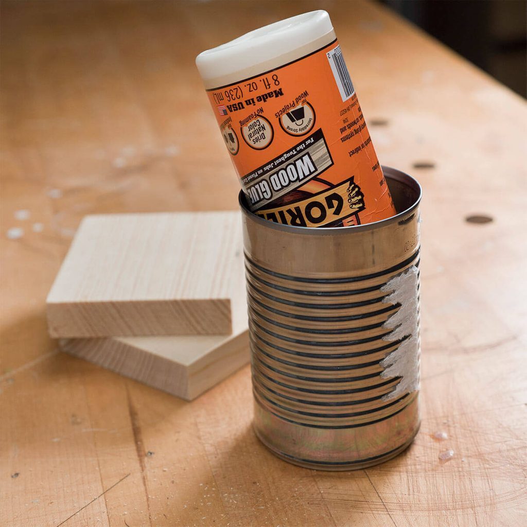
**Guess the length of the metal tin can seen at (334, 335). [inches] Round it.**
5

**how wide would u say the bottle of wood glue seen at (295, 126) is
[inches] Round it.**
2

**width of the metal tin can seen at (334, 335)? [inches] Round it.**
3

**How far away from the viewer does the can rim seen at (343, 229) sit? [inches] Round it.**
18

